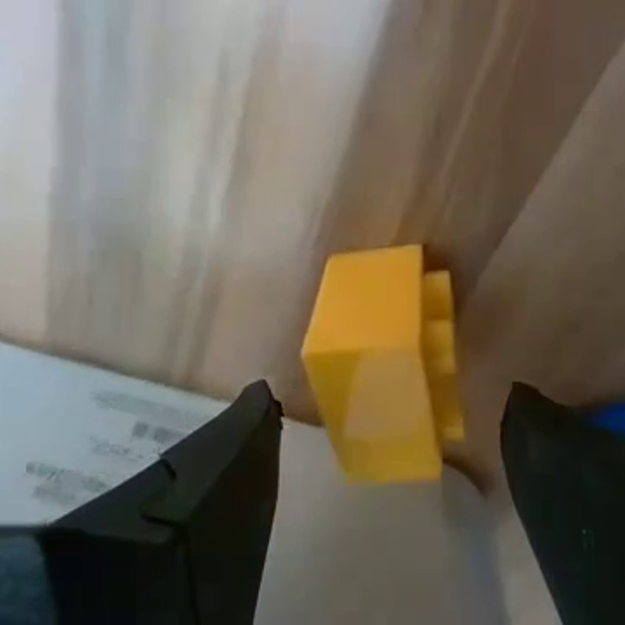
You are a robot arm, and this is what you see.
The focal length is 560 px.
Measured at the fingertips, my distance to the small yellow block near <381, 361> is 2.1 centimetres.
